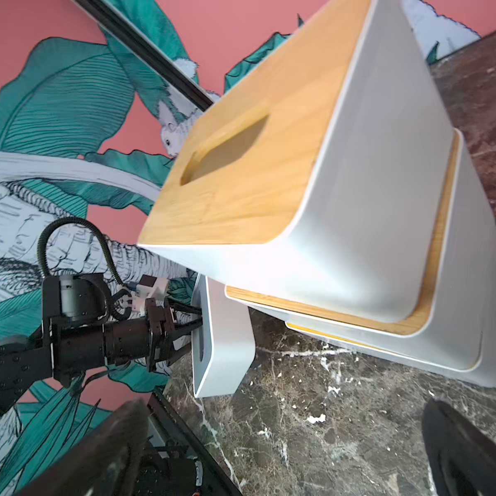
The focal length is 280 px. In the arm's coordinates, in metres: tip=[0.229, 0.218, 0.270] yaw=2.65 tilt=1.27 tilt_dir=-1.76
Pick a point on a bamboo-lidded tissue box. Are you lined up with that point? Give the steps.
Bamboo-lidded tissue box: at (297, 202)
Where the gripper would land, going straight down: (489, 465)
Error right in the image ≈ 0.034 m, after correcting for the viewing angle (in raw pixels, the point is left of the landing spot)
Error up in the image ≈ 0.048 m
Image right, in the arm's axes = (cos(yaw), sin(yaw)) = (cos(2.65), sin(2.65)) = (-0.882, 0.472)
Image up, in the arm's axes = (-sin(yaw), cos(yaw)) = (-0.472, -0.882)
Move = error right · image right + error up · image up = 0.034 · (-0.882, 0.472) + 0.048 · (-0.472, -0.882) = (-0.053, -0.026) m
Target = tip + move = (0.229, 0.218) + (-0.053, -0.026) = (0.176, 0.192) m
Distance to move = √((-0.053)² + (-0.026)²) = 0.059 m
Lined up (within 0.02 m)? 0.059 ≥ 0.02, so no
